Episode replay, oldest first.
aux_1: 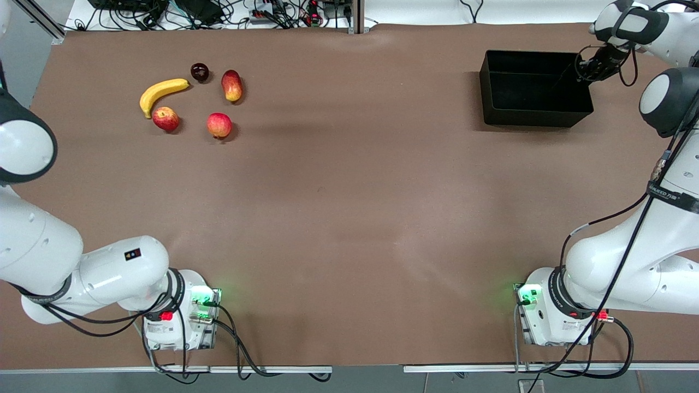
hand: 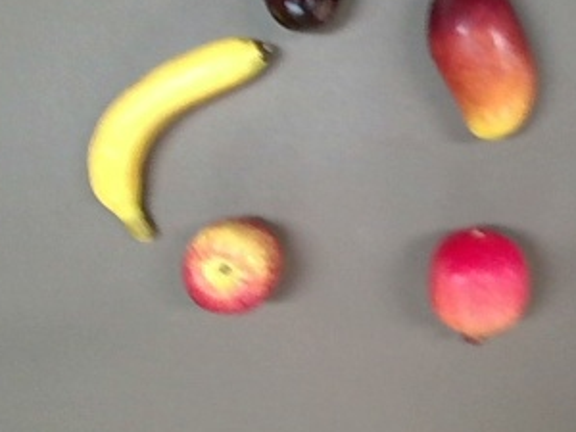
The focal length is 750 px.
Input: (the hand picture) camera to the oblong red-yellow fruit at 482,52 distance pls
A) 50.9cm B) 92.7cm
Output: A)
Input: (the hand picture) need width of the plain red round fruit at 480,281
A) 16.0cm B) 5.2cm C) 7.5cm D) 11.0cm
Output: C)
